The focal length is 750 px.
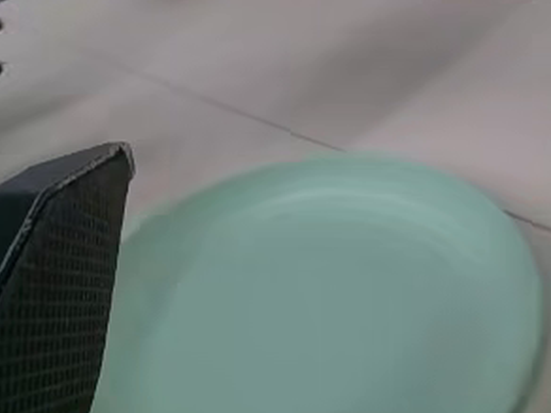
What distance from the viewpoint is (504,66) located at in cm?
44.3

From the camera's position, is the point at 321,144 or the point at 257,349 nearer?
the point at 257,349

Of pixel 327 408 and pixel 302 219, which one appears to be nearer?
pixel 327 408

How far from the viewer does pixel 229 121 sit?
467mm

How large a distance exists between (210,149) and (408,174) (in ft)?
0.462

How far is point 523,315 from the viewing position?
27.8 centimetres

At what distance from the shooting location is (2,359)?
0.213 ft

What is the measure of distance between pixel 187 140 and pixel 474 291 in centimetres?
22.2

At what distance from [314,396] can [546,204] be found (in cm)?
14.1

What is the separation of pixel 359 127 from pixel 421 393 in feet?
0.627

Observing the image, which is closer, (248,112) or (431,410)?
(431,410)

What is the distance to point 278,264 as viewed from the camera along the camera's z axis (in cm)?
34.4

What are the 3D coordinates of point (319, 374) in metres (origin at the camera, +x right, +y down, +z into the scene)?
(0.017, 0.063, 0.291)

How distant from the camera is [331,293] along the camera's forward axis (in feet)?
1.057

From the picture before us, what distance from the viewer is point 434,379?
10.85 inches

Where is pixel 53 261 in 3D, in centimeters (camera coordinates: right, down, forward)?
(-2.2, 0.5, 7.5)

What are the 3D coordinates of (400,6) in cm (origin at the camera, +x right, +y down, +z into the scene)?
(9.4, -14.9, 54.6)

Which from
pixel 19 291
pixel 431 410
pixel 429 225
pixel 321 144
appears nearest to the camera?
pixel 19 291

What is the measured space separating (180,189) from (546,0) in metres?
0.284

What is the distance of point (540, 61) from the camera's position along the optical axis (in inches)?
17.24

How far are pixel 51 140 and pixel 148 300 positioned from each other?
201 mm

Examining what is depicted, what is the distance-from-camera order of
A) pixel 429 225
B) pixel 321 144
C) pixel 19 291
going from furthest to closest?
1. pixel 321 144
2. pixel 429 225
3. pixel 19 291

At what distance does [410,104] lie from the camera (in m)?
0.434
